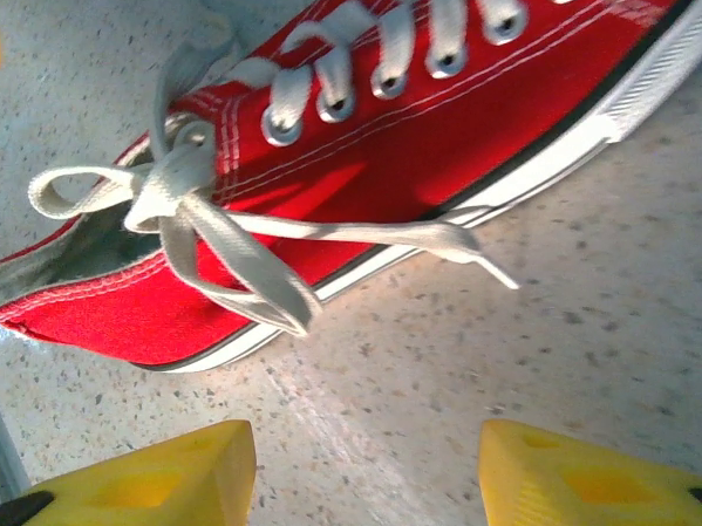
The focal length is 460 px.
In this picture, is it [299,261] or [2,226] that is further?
[2,226]

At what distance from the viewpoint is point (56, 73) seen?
25.8cm

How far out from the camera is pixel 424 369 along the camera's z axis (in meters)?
0.145

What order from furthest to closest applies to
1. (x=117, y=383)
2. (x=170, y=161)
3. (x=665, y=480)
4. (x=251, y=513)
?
1. (x=117, y=383)
2. (x=251, y=513)
3. (x=170, y=161)
4. (x=665, y=480)

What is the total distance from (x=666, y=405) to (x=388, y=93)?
0.354 feet

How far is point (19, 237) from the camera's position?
25.4cm

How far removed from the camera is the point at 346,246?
0.127 meters

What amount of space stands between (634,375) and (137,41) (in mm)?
255

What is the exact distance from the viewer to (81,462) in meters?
0.209

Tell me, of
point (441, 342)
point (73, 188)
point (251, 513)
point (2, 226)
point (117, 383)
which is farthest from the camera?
point (2, 226)

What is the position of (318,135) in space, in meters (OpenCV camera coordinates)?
(-0.008, -0.031, 0.112)

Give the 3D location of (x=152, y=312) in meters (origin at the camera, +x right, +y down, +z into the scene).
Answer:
(-0.059, 0.015, 0.137)

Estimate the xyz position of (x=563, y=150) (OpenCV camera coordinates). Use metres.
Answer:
(0.054, -0.028, 0.115)

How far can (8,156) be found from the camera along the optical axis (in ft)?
0.881

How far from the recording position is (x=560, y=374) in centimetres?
12.8

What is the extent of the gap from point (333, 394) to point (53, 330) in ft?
0.294

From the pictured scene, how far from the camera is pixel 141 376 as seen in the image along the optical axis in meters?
0.200

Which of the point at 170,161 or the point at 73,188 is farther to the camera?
the point at 73,188

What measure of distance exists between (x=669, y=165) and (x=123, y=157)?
0.151 meters

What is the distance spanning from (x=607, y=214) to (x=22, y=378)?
27.6 cm

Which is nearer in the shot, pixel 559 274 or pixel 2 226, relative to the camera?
pixel 559 274

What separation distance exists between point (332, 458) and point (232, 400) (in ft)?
0.154

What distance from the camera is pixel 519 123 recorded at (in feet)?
0.366
